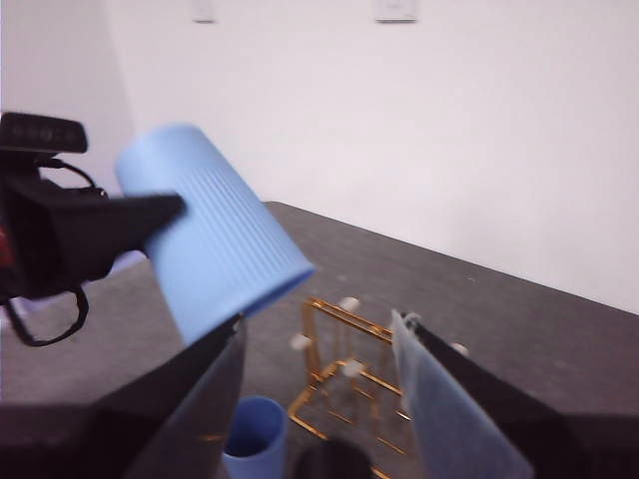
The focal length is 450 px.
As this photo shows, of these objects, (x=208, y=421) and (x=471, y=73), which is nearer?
(x=208, y=421)

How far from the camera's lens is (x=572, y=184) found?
75.9 cm

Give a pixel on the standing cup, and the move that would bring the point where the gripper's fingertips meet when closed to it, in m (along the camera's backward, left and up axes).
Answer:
(254, 435), offset (-0.423, 0.090, -0.218)

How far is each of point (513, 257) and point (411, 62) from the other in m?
0.423

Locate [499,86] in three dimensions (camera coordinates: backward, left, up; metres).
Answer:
(-0.762, -0.290, 0.256)

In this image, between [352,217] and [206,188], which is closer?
[206,188]

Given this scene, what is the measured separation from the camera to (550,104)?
0.727 meters

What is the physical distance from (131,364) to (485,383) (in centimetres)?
75.8

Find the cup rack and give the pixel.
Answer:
(343, 368)

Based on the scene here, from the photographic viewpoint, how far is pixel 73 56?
1144 millimetres

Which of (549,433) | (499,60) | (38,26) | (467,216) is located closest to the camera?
(549,433)

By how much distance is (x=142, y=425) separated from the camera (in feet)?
0.224

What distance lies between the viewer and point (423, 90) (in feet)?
2.773

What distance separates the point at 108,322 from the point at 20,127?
2.020 ft

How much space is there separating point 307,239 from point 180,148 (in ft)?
2.404

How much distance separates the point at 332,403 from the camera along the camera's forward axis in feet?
2.141

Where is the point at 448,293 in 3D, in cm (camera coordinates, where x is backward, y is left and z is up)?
(-85.6, -23.1, -10.6)

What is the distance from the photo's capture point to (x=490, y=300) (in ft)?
2.730

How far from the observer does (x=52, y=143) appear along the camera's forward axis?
0.308 metres
